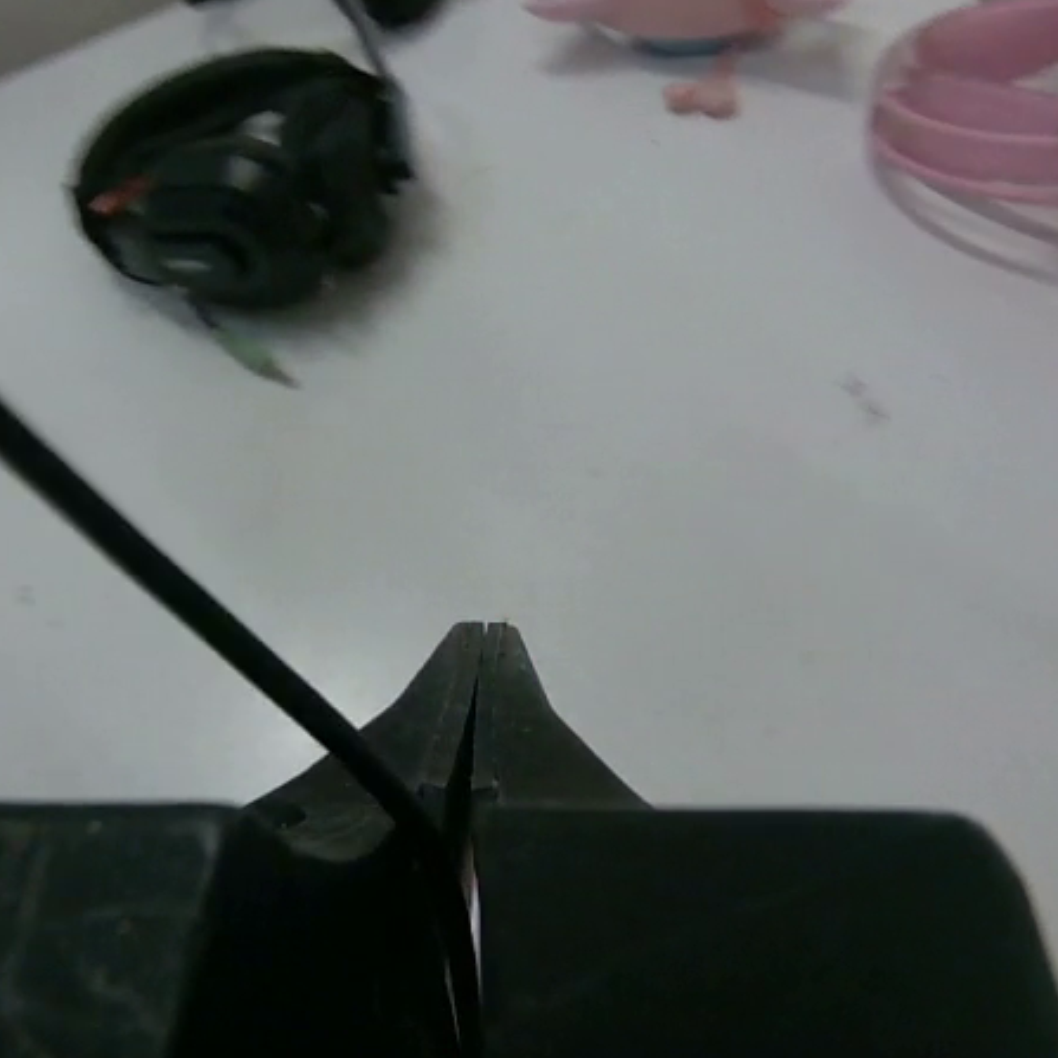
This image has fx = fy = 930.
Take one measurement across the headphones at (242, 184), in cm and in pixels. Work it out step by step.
Physical size: about 15.5 cm
Edge pixels: (109, 259), (401, 97)
Size in the image = sqrt((401 - 109)^2 + (259 - 97)^2) = 334 px
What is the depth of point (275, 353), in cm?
41.9
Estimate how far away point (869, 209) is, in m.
0.45
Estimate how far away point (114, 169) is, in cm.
47.6
